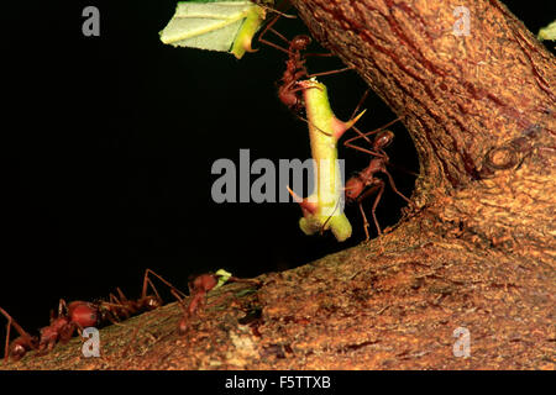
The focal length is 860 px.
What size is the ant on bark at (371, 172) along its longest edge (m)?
about 0.017 meters
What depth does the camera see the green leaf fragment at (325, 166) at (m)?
about 0.087 meters
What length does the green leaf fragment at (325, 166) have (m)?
about 0.016 meters
